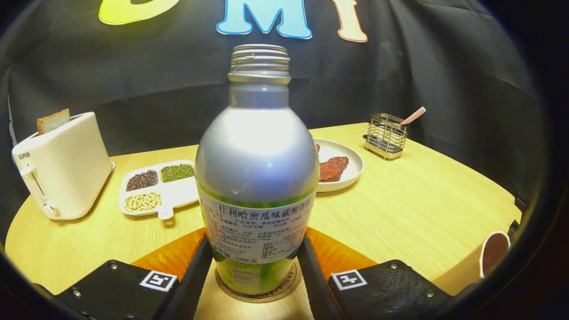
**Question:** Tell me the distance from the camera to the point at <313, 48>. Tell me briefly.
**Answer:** Depth: 0.597 metres.

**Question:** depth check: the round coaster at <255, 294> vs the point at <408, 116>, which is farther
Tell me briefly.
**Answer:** the point at <408, 116>

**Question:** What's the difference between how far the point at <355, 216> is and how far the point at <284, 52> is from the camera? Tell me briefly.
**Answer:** Estimated 0.187 metres.

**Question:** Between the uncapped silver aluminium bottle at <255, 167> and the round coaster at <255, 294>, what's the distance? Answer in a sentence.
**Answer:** I'd say 0.143 metres.

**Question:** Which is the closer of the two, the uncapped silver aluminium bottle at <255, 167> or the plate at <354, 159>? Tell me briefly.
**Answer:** The uncapped silver aluminium bottle, it seems.

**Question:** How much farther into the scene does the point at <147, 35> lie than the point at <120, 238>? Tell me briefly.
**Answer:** 0.151 metres behind.

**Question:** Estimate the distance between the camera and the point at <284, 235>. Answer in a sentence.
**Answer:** It's about 0.095 metres away.

